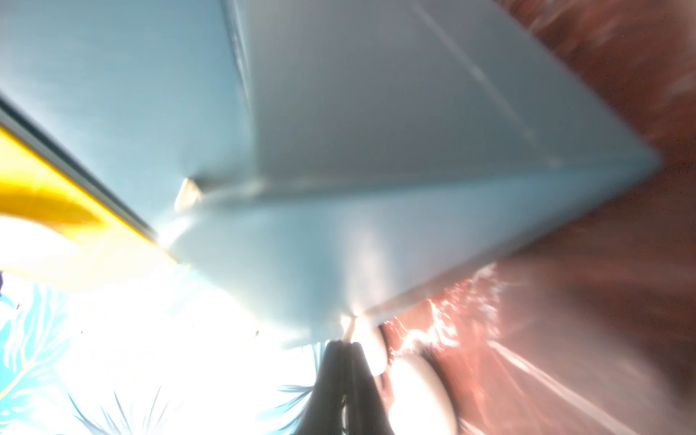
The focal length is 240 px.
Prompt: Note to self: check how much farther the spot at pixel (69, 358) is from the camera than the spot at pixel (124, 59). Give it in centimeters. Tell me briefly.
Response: 49.6 centimeters, approximately.

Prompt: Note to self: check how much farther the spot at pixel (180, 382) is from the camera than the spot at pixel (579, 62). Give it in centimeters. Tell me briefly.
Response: 53.9 centimeters, approximately.

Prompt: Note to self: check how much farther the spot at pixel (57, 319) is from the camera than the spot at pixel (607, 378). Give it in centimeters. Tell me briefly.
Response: 50.8 centimeters, approximately.

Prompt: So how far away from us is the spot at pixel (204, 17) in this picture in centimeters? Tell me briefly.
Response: 7.2 centimeters, roughly.

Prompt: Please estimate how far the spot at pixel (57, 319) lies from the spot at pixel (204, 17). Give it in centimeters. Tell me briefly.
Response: It comes to 85.5 centimeters.

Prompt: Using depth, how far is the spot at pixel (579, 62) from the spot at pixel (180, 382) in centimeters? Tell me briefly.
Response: It comes to 82.3 centimeters.

